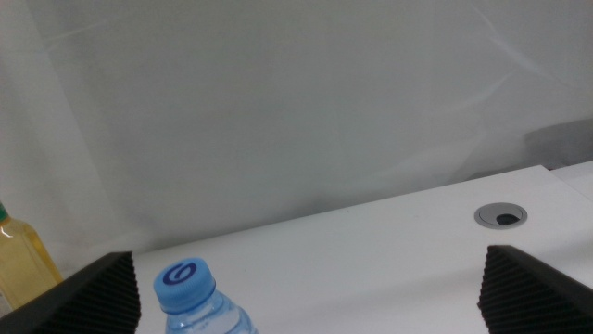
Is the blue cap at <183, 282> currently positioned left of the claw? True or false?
true
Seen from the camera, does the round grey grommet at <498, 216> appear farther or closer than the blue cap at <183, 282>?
farther
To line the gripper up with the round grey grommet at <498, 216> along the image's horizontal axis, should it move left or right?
right
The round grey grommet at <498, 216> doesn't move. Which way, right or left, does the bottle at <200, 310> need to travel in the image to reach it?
right
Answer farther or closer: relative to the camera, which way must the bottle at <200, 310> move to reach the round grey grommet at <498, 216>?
farther
